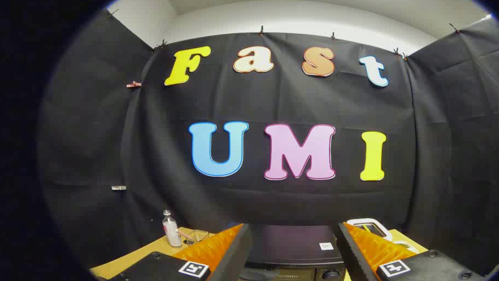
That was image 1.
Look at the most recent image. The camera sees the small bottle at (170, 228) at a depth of 560 mm.
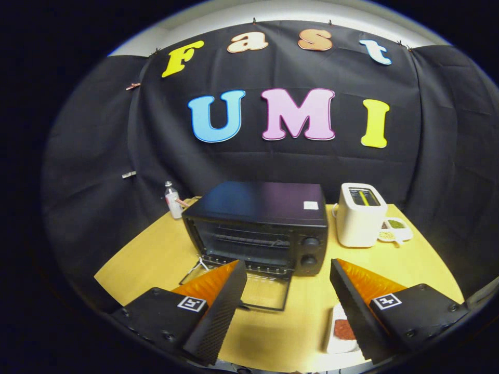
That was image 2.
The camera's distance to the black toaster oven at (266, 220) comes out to 320 mm.
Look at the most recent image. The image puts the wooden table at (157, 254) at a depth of 495 mm.
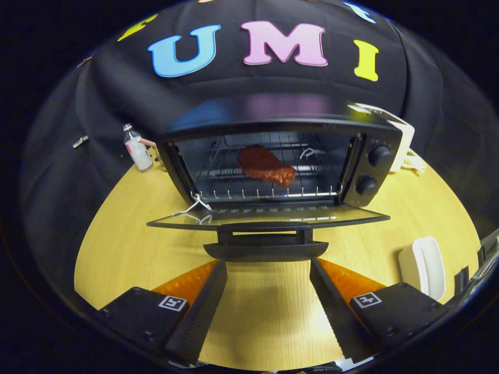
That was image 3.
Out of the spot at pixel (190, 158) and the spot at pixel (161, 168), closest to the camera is the spot at pixel (190, 158).
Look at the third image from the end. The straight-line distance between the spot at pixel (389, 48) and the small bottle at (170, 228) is 1874 mm.
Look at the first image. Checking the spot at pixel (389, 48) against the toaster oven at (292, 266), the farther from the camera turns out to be the spot at pixel (389, 48).
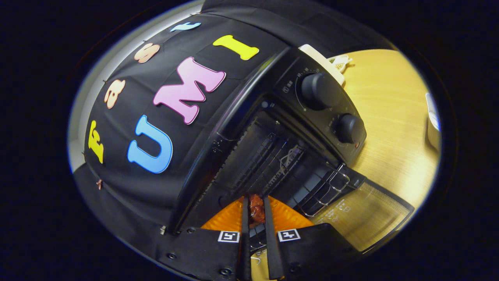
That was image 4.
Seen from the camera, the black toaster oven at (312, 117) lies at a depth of 96 mm.
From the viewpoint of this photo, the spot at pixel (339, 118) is 104 mm away.
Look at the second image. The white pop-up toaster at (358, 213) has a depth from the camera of 371 mm.
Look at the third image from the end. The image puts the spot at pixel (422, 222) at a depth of 599 mm.
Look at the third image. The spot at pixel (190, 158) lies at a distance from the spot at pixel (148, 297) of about 229 mm.
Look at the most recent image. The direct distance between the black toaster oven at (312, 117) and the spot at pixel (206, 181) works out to 106 mm.
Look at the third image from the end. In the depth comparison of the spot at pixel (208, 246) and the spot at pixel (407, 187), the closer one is the spot at pixel (208, 246).
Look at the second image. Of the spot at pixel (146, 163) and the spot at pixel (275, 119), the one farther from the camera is the spot at pixel (146, 163).
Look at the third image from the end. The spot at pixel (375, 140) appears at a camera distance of 664 mm.
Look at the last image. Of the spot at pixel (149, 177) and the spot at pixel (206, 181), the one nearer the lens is the spot at pixel (206, 181).
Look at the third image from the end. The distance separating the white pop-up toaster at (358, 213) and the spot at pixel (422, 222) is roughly 793 mm.
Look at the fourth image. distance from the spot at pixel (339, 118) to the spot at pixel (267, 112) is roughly 76 mm
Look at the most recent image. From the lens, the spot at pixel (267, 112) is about 92 mm away.
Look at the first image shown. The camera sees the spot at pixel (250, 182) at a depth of 847 mm.
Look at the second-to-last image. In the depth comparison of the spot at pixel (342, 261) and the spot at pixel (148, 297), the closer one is the spot at pixel (148, 297).
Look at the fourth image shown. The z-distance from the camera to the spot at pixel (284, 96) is 85 mm.
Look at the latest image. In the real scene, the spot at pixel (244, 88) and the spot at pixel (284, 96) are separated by 29 mm, point to point.
